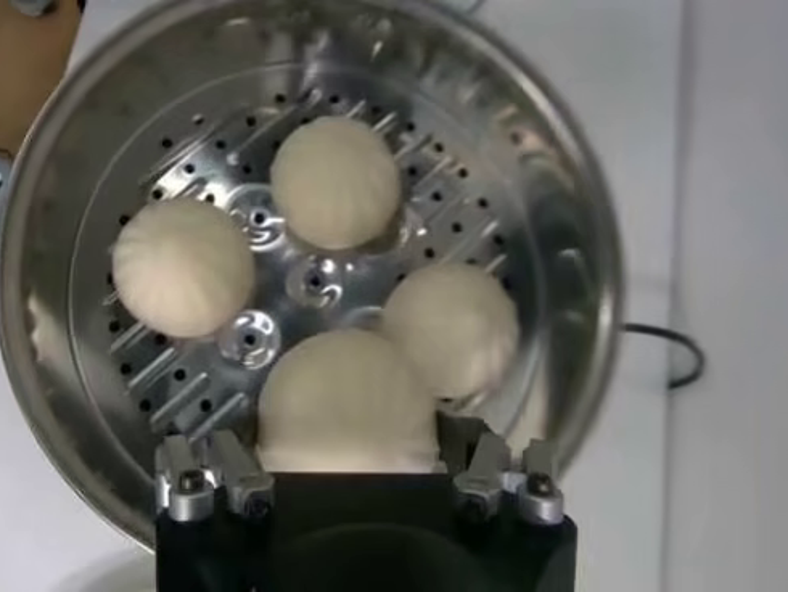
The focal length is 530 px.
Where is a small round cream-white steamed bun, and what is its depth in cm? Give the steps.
Pixel: (182, 256)
Edges: (113, 268), (253, 268)
Size in pixels = 253 - 113 = 140 px
Real size ≈ 7.3 cm
Distance from the camera = focal length * real size / size in pixels = 530 * 7.3 / 140 = 27.6 cm
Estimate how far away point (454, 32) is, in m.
0.279
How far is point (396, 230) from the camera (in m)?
0.323
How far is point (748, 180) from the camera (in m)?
0.512
